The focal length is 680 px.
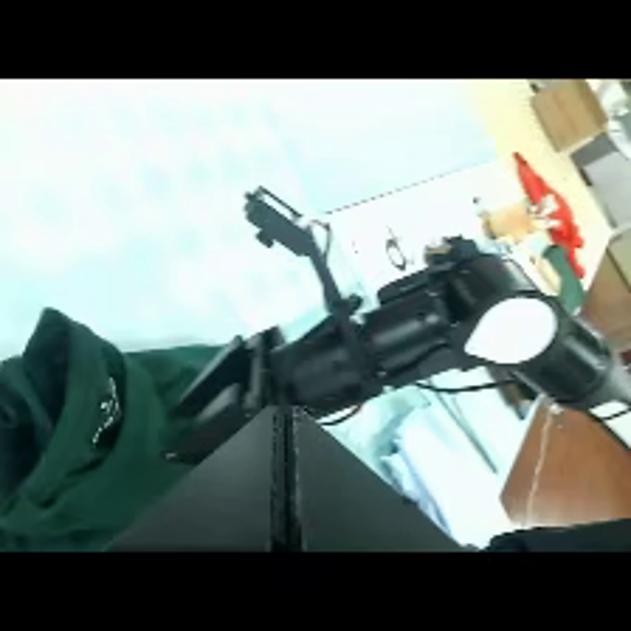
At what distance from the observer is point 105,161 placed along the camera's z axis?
0.71 meters

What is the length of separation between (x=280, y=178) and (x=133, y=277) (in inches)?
13.93

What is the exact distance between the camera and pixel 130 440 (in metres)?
0.58

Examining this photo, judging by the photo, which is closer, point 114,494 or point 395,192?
point 114,494

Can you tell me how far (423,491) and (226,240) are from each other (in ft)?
1.37

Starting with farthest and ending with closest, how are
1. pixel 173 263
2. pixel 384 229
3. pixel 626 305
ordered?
pixel 626 305 > pixel 384 229 > pixel 173 263

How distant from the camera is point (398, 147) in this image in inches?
52.84

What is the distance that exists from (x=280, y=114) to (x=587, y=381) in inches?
26.78

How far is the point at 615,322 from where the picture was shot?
3.18 meters

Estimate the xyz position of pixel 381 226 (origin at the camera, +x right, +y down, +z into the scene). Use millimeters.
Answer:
(147, -167, 1135)

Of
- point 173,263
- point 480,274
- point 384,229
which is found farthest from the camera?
point 384,229

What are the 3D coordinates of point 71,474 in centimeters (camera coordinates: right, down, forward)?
(-17.4, 11.6, 53.1)

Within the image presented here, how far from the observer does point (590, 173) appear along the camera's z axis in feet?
8.63

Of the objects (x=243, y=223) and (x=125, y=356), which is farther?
(x=243, y=223)

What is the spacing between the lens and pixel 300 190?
98.4 cm

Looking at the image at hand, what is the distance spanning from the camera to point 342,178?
3.615ft

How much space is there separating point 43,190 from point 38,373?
186 millimetres

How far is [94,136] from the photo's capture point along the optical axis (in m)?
0.71

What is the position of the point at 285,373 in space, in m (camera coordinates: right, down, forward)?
(-0.006, 0.035, 0.509)

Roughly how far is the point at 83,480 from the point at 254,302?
33.0 centimetres

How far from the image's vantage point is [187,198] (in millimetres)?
787

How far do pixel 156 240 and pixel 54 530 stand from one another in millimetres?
325
